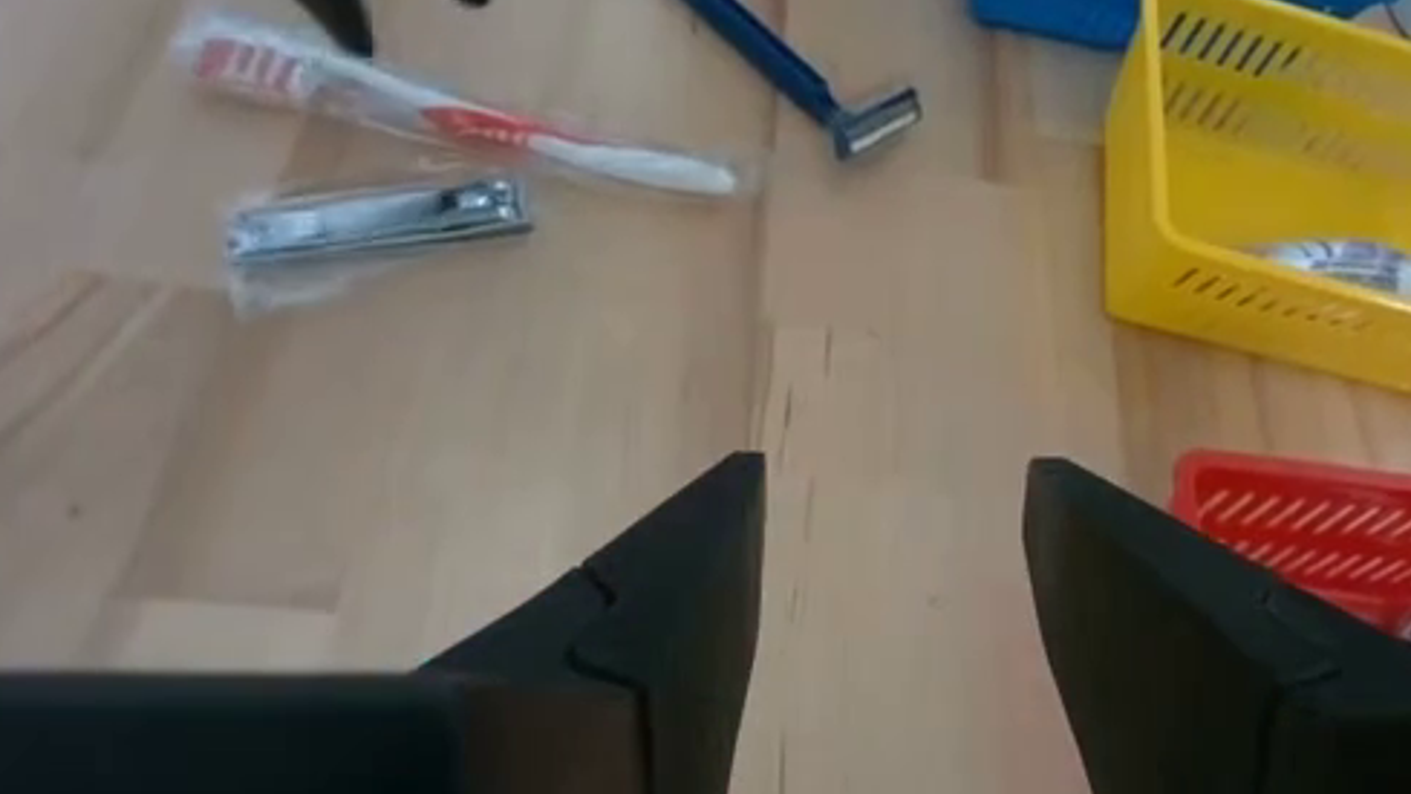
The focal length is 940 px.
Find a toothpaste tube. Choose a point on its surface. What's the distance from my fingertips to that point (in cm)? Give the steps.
Where the fingertips would meet: at (916, 491), depth ≈ 10.9 cm
Toothpaste tube: at (246, 59), depth ≈ 27.0 cm
Ahead = object depth - fingertip depth = 27.0 - 10.9 = 16.1 cm
Right of the fingertips ≈ -17.8 cm
Down from the fingertips ≈ -9.7 cm
Total distance = sqrt(ahead^2 + right^2 + down^2) = sqrt(16.1^2 + (-17.8)^2 + (-9.7)^2) = 25.9 cm
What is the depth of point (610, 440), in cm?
24.7
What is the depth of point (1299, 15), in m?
0.305
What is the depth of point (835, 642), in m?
0.235
